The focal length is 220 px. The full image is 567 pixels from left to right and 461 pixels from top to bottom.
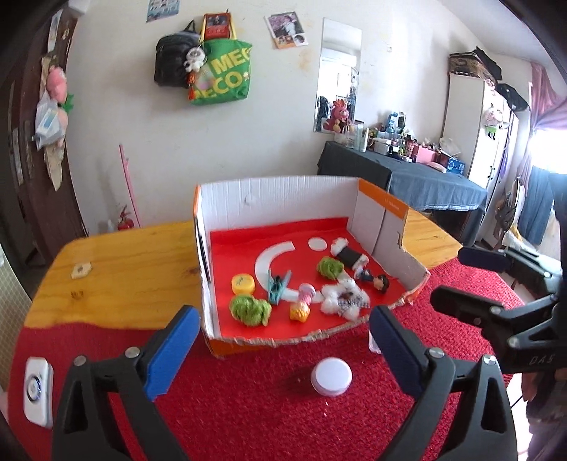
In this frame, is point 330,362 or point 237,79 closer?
point 330,362

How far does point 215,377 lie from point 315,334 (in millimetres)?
108

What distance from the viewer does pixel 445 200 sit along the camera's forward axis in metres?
0.983

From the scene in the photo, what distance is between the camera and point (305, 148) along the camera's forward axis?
4.345 ft

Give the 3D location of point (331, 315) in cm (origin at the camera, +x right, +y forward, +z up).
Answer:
(5.6, 24.5, -8.2)

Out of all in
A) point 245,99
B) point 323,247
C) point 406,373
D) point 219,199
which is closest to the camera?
point 406,373

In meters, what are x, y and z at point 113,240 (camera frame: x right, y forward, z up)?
(-0.357, 0.353, 0.012)

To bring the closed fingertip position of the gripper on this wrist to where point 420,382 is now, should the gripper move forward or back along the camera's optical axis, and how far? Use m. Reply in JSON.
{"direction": "back", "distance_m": 0.076}

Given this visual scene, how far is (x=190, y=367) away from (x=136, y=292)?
0.153 m

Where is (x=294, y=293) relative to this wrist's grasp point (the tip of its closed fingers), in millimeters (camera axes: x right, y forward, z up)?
(14, 145, -26)

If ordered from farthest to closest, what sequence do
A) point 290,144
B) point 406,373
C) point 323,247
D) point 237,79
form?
point 290,144
point 237,79
point 323,247
point 406,373

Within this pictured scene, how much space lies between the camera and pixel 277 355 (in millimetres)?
206

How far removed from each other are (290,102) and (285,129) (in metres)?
0.180

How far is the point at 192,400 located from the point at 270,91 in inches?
54.61

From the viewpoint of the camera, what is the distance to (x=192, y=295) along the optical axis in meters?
0.269

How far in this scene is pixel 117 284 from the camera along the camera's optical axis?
10.37 inches

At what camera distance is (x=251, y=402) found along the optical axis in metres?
0.161

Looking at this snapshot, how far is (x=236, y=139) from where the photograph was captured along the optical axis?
1.181 metres

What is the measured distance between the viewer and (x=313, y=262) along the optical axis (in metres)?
0.334

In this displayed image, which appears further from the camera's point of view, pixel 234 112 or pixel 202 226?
pixel 234 112

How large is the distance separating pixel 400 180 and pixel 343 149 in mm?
424

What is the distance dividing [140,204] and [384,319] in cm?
155.2

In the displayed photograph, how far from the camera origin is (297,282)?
295 mm

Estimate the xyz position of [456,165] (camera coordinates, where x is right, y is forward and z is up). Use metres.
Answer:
(1.342, 1.205, 0.631)

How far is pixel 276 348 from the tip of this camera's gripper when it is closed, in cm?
11.1

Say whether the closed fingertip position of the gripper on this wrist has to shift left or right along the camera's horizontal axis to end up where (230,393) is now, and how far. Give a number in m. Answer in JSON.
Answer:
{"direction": "left", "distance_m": 0.050}

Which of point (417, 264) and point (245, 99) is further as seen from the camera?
point (245, 99)
